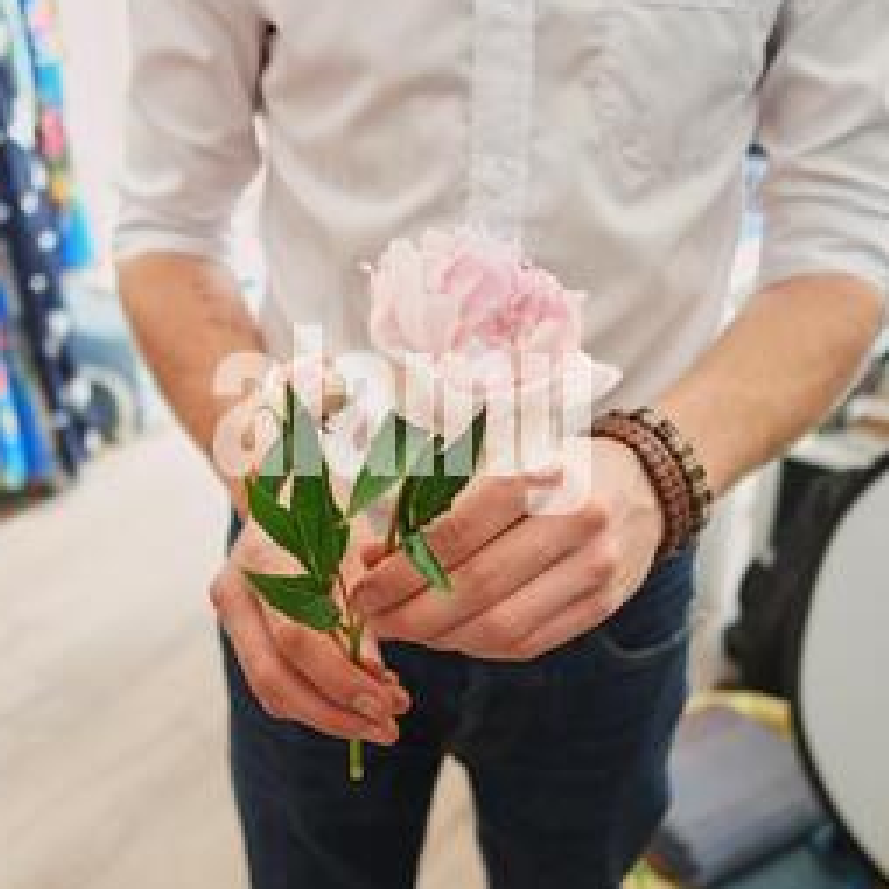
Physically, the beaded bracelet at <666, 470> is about 3 inches in length.
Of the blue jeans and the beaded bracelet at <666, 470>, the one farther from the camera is the blue jeans.
